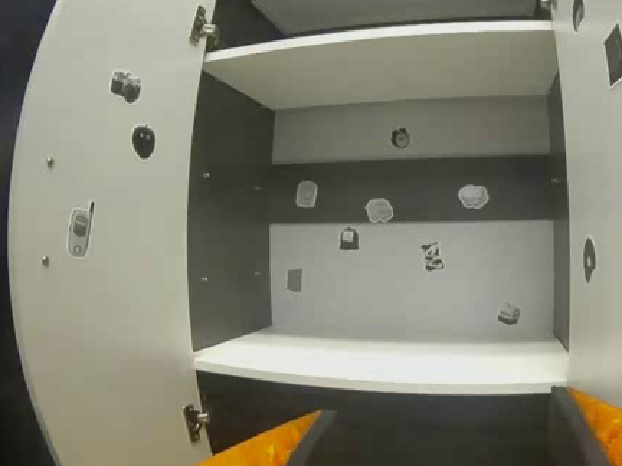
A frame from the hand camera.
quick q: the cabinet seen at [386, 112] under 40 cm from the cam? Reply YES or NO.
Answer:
NO.
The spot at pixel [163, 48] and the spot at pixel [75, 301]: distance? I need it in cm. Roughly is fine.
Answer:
34 cm.
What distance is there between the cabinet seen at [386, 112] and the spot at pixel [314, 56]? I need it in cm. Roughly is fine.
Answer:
26 cm.
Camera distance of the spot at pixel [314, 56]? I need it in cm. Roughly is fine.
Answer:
56 cm.
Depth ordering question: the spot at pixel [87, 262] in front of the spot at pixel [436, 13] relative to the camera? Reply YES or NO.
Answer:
YES.
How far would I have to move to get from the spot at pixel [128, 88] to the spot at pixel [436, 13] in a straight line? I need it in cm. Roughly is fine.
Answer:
52 cm.
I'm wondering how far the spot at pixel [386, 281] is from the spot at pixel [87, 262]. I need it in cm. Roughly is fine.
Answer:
51 cm.
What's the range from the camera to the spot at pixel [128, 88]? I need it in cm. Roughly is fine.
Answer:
46 cm.
